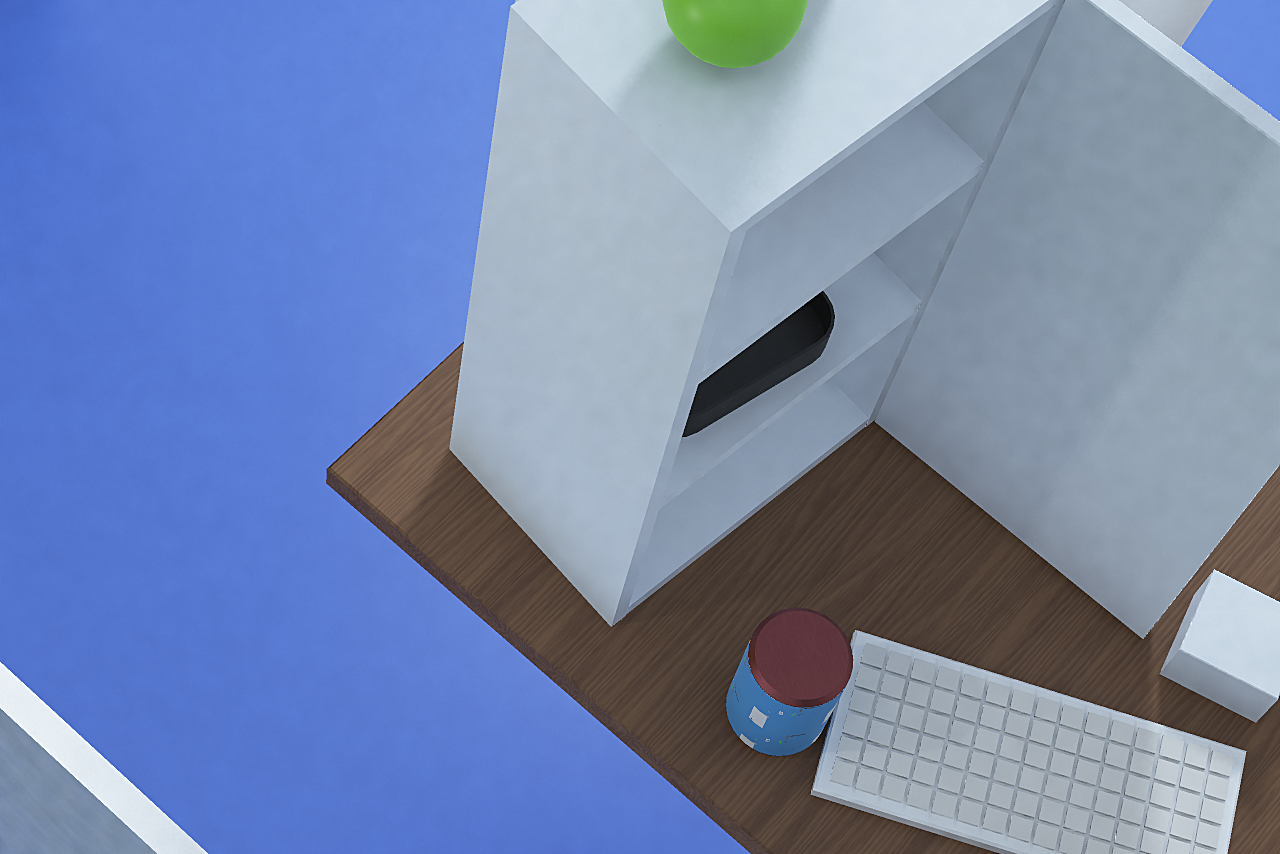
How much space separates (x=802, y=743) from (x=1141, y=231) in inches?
18.56

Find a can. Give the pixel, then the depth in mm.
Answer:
(789, 681), 1862 mm

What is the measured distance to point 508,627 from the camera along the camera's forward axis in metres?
1.976

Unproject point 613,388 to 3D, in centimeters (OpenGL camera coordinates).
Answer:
(-1.7, 2.5, -172.1)

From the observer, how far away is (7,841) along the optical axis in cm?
191.5

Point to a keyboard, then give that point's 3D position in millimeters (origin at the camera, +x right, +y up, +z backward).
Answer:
(1018,762), at (274, -243, -1960)

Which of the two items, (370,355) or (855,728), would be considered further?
(370,355)

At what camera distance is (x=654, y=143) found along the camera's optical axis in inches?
58.64

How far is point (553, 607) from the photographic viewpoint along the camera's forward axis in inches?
78.12

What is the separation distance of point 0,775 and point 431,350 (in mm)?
1405

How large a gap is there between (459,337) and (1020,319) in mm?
1364

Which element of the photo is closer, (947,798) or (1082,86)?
(1082,86)

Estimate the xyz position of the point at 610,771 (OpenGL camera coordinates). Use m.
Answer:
(-0.032, -0.372, -2.917)

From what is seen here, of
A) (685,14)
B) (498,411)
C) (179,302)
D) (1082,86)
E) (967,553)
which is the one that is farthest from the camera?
(179,302)

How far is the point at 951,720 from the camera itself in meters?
1.968

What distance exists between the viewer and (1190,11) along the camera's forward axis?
1.880 metres

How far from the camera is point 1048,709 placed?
1.978m

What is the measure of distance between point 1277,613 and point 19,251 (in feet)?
5.436

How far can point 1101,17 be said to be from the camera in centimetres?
157.2
